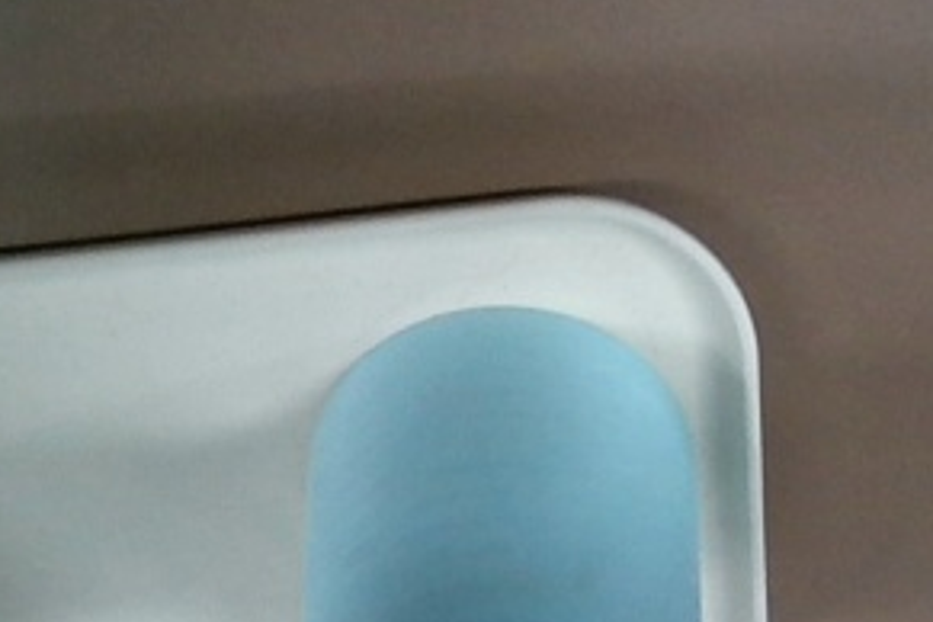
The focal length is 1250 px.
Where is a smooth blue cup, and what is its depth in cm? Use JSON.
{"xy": [498, 604], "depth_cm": 16.4}
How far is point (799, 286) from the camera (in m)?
0.238
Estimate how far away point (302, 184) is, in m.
0.217
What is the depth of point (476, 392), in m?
0.200
